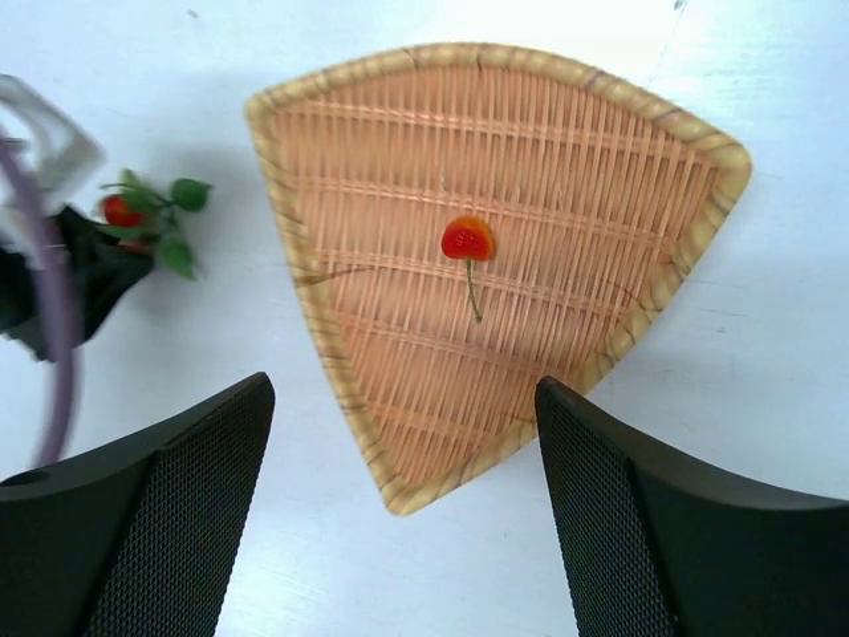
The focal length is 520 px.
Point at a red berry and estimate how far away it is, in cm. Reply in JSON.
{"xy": [120, 215], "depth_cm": 34.8}
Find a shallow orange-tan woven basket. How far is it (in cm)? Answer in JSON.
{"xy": [602, 189], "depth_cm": 23.8}
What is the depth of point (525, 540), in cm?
32.3
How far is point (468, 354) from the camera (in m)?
0.283
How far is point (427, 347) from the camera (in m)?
0.289
